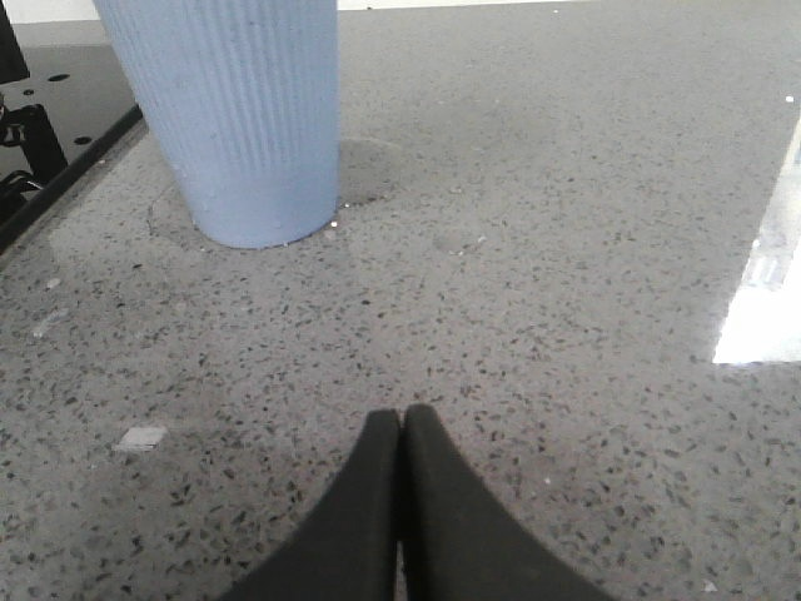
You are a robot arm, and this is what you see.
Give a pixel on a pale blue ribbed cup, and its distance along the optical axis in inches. (232,113), 7.4 in
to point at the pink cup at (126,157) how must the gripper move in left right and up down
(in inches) This photo doesn't show any pink cup.
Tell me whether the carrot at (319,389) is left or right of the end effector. I can't spot any carrot.
